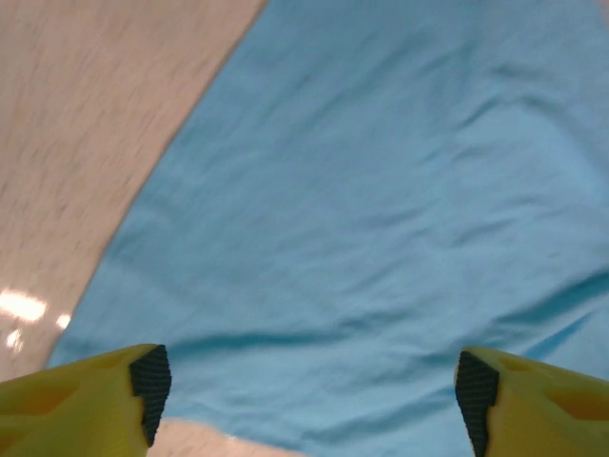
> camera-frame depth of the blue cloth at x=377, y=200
264 mm
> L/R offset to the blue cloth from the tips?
right 47 mm
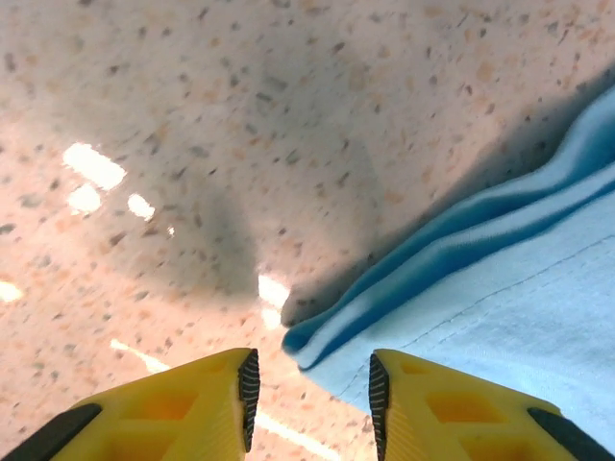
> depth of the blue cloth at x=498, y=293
103 mm
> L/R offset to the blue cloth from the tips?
right 51 mm
